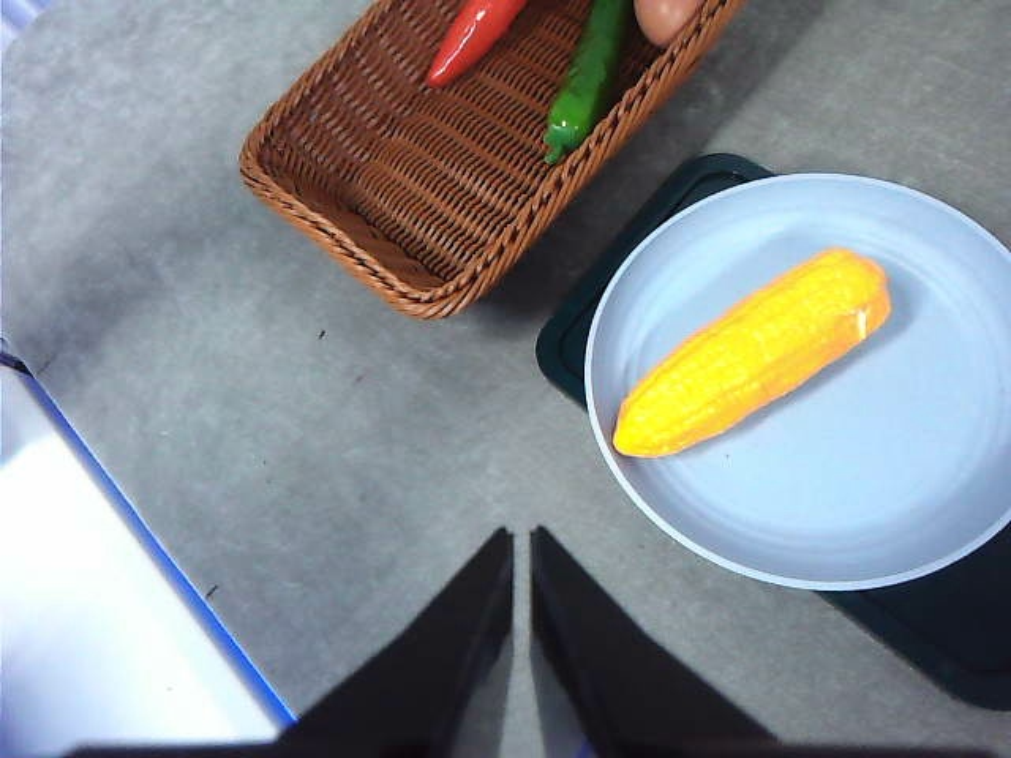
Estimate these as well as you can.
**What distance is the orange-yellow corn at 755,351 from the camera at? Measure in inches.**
Roughly 12.0 in

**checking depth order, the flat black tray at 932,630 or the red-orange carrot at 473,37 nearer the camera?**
The flat black tray

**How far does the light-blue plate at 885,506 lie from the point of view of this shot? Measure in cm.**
Roughly 30.9 cm

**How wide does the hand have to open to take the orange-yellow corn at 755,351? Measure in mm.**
Roughly 43 mm

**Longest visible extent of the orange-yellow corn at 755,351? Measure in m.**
Roughly 0.139 m

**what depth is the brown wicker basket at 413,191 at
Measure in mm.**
Roughly 439 mm

